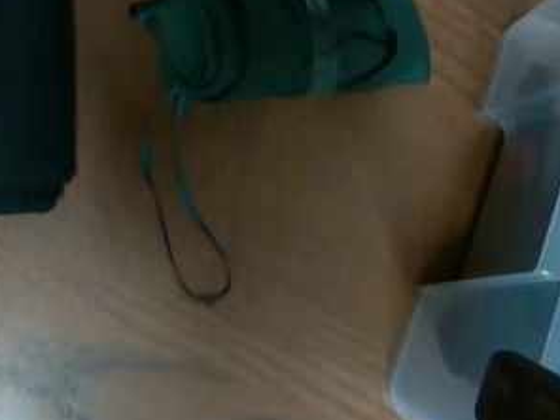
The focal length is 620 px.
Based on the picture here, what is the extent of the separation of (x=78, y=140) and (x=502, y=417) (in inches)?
10.02

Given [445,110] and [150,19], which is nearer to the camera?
[150,19]

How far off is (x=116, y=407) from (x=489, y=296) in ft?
0.585

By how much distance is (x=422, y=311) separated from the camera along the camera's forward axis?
33.6 cm

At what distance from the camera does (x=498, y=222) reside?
339 mm

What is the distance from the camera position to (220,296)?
319mm

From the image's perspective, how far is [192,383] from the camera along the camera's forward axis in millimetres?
311

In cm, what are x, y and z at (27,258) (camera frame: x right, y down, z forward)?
(-12.5, 2.4, 29.0)

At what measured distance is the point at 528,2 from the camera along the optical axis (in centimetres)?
38.9

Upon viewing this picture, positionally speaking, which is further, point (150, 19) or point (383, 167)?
point (383, 167)

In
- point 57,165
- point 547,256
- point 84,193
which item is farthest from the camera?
point 84,193

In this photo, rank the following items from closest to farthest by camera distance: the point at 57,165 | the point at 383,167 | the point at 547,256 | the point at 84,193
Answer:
the point at 547,256
the point at 57,165
the point at 84,193
the point at 383,167

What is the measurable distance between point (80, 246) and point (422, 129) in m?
0.200

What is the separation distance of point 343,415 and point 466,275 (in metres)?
0.099

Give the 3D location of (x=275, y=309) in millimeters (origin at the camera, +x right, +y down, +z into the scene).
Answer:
(-4, 51, 327)

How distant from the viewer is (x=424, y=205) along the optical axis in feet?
1.174

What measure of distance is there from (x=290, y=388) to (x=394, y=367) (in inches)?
2.22

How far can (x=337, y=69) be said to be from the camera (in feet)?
0.986

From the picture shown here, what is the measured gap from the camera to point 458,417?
267mm

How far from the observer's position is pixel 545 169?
305mm

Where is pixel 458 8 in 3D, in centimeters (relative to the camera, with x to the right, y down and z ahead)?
(10.3, -11.9, 37.4)

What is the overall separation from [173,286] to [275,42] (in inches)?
5.14

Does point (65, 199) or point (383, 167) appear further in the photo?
point (383, 167)
